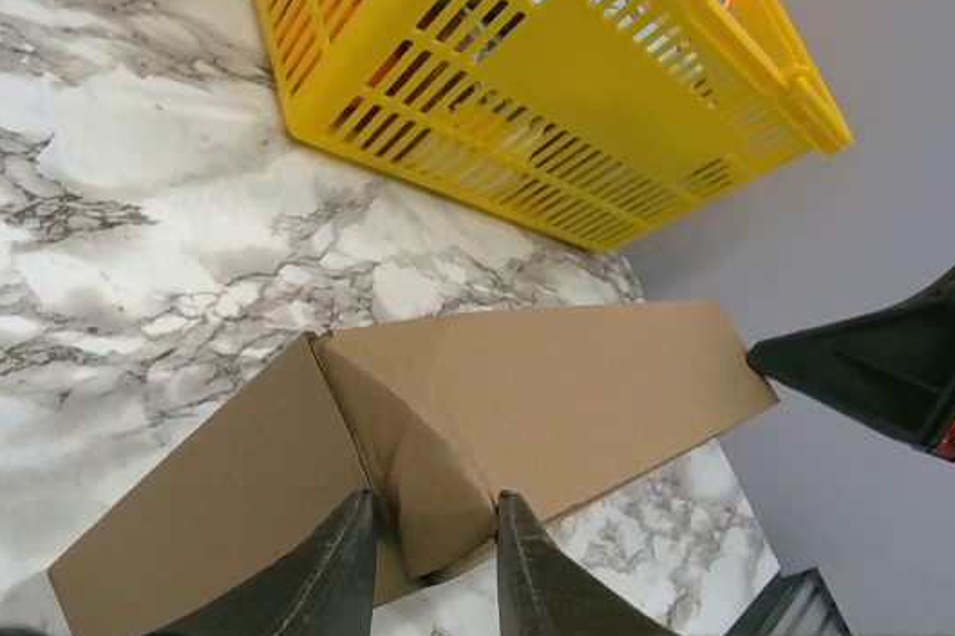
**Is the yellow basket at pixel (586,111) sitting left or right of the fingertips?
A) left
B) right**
B

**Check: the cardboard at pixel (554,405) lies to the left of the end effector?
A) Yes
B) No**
B

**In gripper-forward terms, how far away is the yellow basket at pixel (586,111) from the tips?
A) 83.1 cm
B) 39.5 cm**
B

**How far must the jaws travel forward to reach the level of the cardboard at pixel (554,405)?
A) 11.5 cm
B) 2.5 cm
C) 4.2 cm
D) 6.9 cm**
C

